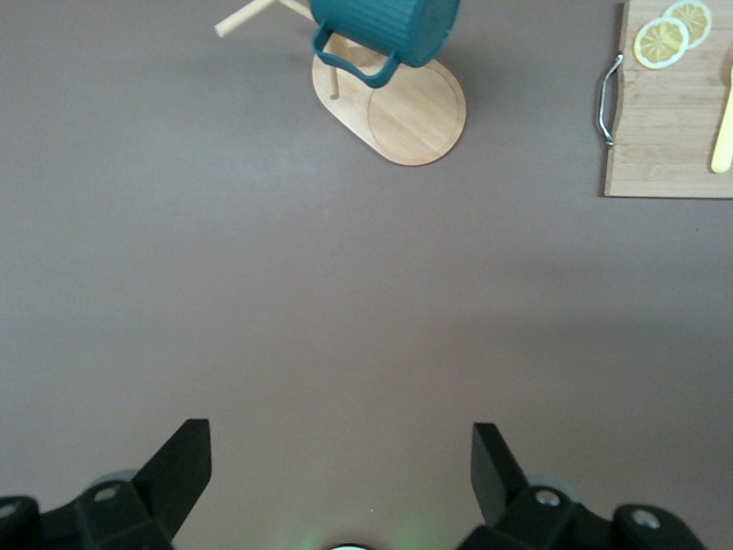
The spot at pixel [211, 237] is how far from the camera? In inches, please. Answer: 25.1 in or so.
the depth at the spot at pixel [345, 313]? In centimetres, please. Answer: Roughly 64.2 cm.
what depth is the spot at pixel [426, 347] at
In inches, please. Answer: It's about 25.3 in away.
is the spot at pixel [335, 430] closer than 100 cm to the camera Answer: Yep.
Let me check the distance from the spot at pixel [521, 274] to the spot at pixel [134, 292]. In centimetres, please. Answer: roughly 56.4 cm
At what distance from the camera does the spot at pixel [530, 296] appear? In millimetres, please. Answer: Looks like 620 mm.
